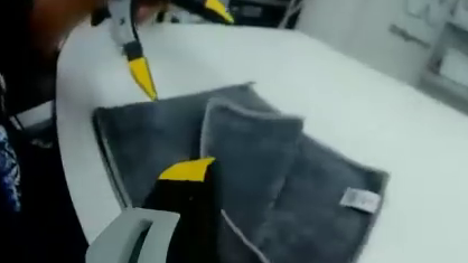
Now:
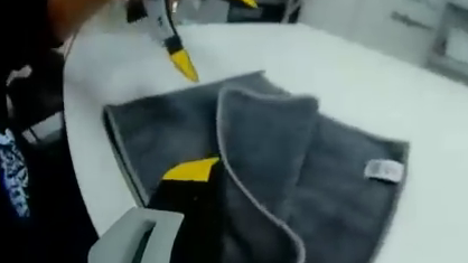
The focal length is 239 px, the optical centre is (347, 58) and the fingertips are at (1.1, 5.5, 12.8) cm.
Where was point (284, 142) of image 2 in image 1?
[266, 163]
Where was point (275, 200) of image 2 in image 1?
[253, 223]
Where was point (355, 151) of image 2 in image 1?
[335, 178]
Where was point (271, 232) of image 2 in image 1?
[244, 255]
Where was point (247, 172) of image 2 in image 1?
[227, 192]
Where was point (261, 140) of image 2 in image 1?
[243, 159]
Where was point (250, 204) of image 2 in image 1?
[226, 225]
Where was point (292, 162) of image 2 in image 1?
[272, 185]
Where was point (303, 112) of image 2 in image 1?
[288, 133]
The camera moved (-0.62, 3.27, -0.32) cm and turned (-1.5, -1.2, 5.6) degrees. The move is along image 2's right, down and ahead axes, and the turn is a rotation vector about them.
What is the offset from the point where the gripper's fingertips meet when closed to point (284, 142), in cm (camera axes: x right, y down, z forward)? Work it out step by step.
Same point in image 1: (266, 163)
Lens distortion: too large to triangulate
Depth ≈ 28.8 cm
Right of the camera ≈ -8.1 cm
Down from the camera ≈ 10.9 cm
Offset = (right, down, depth) − fingertips = (-8.1, 10.9, 28.8) − (1.1, 5.5, 12.8) = (-9.2, 5.4, 16.0) cm
Is that point where the fingertips would close? no
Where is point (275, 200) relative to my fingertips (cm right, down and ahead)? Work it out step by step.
Same point in image 1: (253, 223)
Lens distortion: too large to triangulate
Depth ≈ 19.1 cm
Right of the camera ≈ -6.9 cm
Down from the camera ≈ 13.6 cm
Offset = (right, down, depth) − fingertips = (-6.9, 13.6, 19.1) − (1.1, 5.5, 12.8) = (-8.0, 8.1, 6.3) cm
Is that point where the fingertips would close? no
